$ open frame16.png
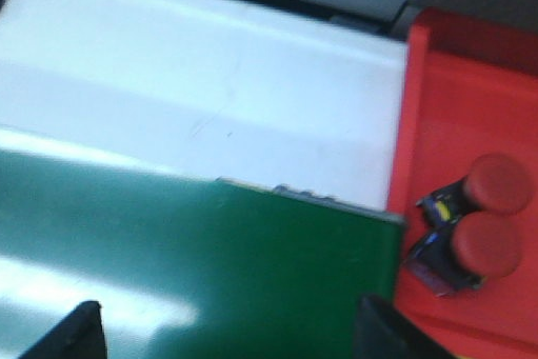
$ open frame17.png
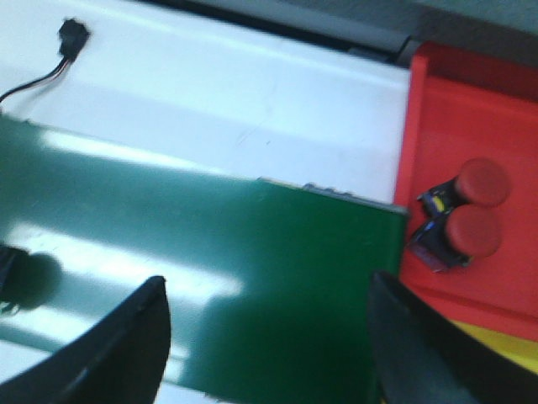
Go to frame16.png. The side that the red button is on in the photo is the right.
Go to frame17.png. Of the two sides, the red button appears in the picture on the right.
